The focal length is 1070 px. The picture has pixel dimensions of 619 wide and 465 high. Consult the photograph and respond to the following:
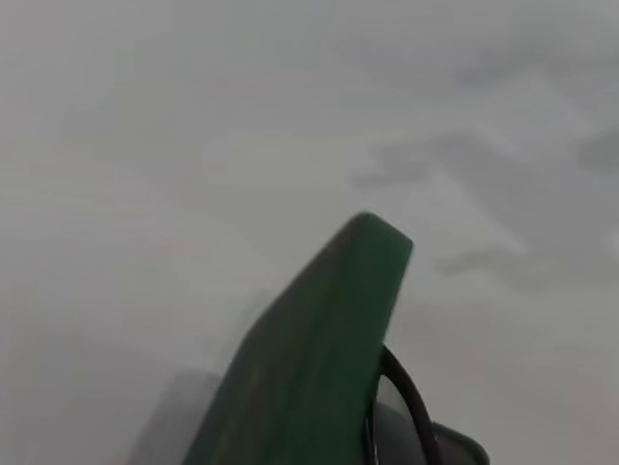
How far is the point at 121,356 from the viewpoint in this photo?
0.324 metres

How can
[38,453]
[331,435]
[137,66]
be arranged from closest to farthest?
[331,435]
[38,453]
[137,66]

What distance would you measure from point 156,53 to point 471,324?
18.0cm

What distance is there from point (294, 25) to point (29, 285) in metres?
0.230

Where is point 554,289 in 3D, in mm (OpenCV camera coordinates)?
(93, 22, 419)

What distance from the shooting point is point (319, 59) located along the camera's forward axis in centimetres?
50.0

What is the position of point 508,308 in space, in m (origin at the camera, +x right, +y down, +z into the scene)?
(0.072, 0.028, 0.402)

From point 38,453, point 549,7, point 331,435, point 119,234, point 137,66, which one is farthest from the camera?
point 549,7

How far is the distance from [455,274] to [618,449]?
8.5cm

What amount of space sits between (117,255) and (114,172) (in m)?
0.044

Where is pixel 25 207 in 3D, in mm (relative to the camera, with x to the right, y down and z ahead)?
(-97, -9, 362)

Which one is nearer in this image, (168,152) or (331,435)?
(331,435)

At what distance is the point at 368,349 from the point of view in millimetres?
250

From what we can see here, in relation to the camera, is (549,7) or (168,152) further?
(549,7)

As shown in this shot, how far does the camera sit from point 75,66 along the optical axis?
1.426ft

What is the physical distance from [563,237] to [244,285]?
0.149m

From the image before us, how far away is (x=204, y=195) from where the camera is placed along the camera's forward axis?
39.7 cm

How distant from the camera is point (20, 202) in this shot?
1.191 feet

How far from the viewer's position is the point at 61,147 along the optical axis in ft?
1.288

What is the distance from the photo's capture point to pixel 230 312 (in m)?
0.354

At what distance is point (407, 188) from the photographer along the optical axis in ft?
1.450

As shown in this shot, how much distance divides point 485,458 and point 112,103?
20.0cm

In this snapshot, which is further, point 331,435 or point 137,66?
point 137,66
